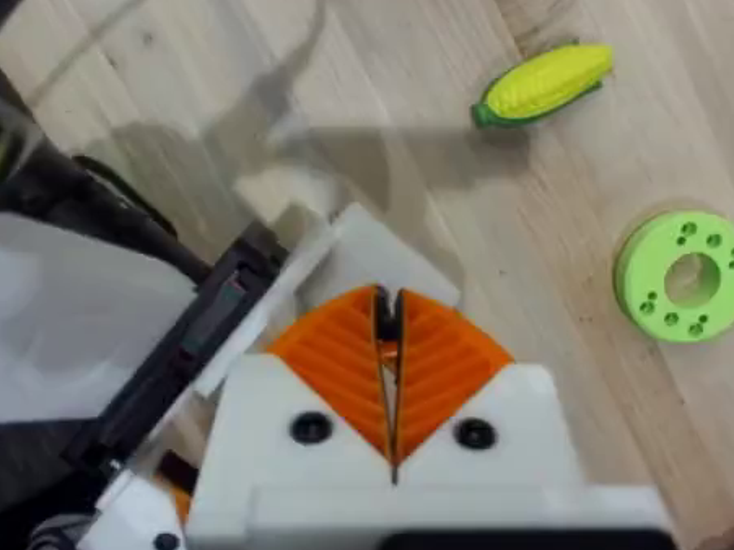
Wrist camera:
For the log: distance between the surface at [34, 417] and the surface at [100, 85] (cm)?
26.0
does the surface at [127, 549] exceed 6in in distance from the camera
yes
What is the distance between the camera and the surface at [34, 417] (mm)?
179
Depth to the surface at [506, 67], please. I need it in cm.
37.6
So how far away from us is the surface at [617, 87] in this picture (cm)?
38.0
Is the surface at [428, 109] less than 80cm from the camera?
yes
